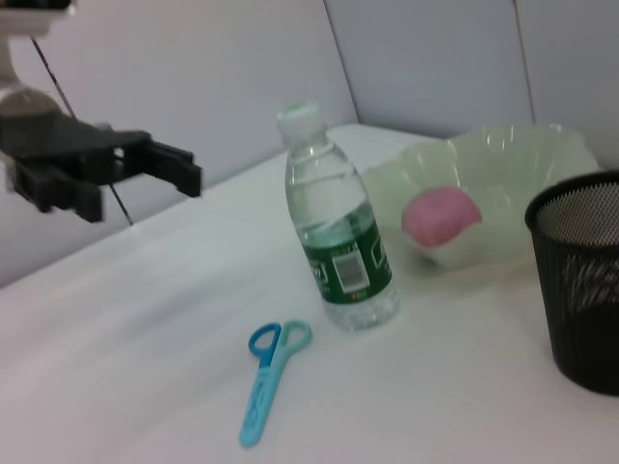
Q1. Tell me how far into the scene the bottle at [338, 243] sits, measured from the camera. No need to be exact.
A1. 42 cm

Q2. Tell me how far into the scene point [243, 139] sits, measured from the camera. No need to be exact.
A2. 89 cm

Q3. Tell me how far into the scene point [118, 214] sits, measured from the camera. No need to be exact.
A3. 84 cm

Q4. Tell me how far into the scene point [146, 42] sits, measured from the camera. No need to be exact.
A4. 79 cm

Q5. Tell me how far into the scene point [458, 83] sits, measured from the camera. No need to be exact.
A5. 70 cm

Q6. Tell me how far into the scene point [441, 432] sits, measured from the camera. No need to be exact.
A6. 34 cm

